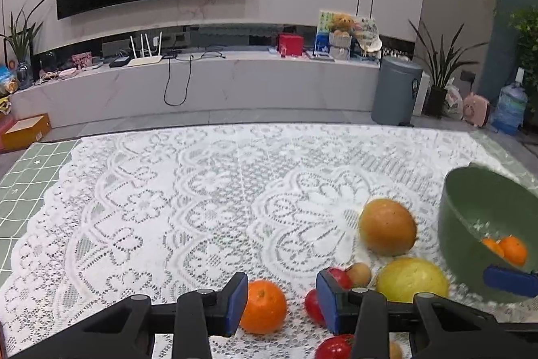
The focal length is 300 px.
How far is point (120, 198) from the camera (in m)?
0.376
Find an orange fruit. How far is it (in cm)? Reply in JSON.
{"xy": [265, 311], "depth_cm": 23.1}
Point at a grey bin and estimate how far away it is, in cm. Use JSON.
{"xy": [400, 77], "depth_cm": 147.6}
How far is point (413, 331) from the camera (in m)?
0.089
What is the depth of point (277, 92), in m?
1.663
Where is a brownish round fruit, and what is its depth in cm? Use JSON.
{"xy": [386, 225], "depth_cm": 29.7}
